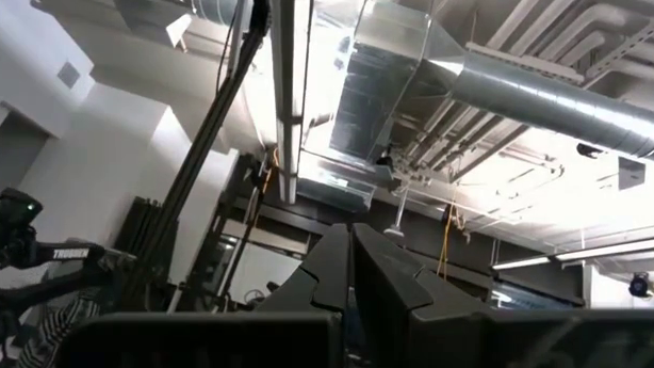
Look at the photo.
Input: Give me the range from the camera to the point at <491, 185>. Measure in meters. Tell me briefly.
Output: 3.79 m or so.
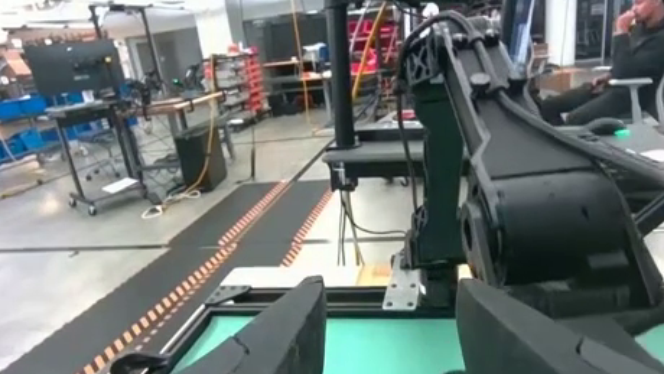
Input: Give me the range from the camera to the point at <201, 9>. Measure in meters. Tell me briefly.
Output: 6.00 m or so.
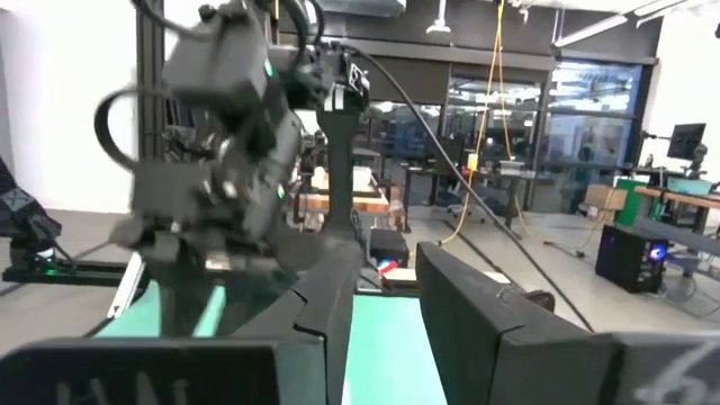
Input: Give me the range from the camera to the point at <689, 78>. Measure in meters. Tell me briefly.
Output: 4.49 m or so.
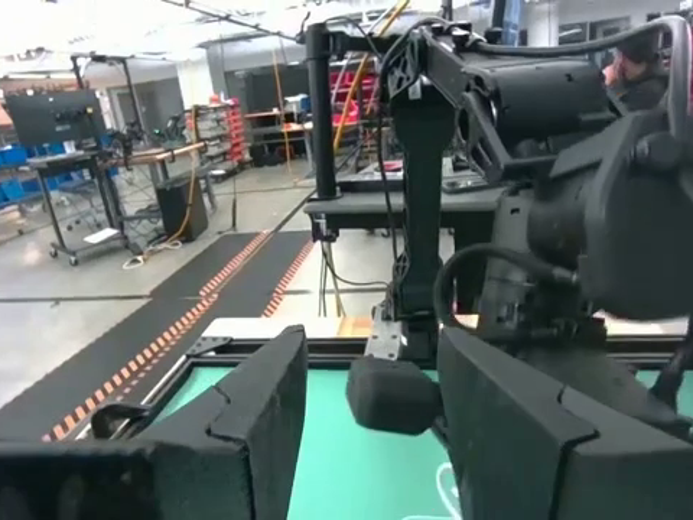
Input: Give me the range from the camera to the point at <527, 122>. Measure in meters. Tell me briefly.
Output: 0.23 m or so.
